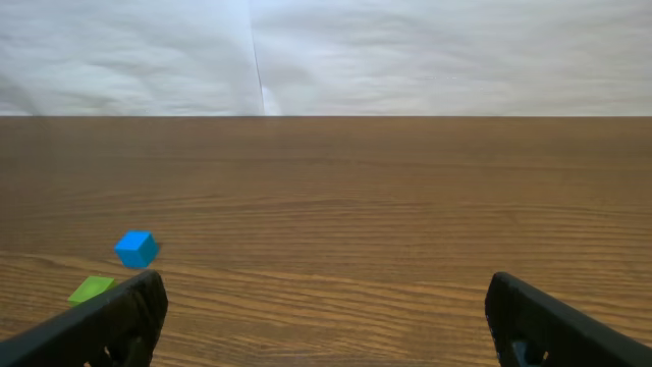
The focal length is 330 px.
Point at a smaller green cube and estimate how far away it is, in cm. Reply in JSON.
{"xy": [96, 284], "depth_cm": 28.8}
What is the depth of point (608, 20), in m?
0.49
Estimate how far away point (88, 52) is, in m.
0.64
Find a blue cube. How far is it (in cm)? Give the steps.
Location: (137, 249)
Edges: (123, 262), (151, 234)
Span in the image = sqrt((151 - 123)**2 + (262 - 234)**2) = 40 px
Actual span ~ 3.9 cm
Distance from the camera = focal length * actual span / span in the image = 330 * 3.9 / 40 = 32.2 cm
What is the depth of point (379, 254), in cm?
33.9
